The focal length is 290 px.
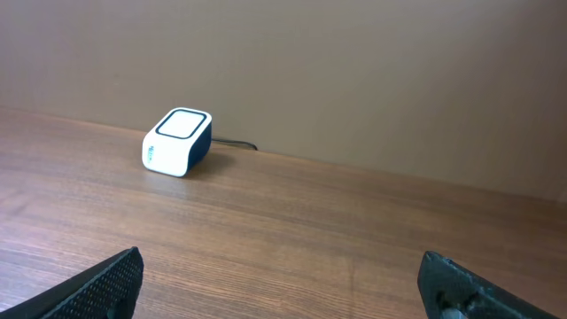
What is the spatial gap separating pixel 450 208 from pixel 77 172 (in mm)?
647

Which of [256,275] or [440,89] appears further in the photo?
[440,89]

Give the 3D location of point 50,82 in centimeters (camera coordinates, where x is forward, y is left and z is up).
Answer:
(65.3, 52.8, 17.3)

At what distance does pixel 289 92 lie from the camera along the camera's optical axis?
1.911 feet

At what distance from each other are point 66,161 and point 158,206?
226 millimetres

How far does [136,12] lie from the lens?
0.562 meters

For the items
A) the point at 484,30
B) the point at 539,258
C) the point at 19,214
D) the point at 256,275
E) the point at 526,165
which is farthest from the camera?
the point at 526,165

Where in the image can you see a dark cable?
[234,143]

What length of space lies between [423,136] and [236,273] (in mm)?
459

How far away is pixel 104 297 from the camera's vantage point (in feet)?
0.248

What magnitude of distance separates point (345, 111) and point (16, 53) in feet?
2.416

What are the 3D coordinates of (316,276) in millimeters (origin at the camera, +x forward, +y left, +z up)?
(332, -41, -137)

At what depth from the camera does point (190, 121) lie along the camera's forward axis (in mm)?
530

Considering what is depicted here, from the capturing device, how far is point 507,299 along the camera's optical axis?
0.204ft

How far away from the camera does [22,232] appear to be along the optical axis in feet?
1.124

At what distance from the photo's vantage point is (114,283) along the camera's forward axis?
7.9 cm

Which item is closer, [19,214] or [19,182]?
[19,214]

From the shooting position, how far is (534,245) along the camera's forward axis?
441 mm
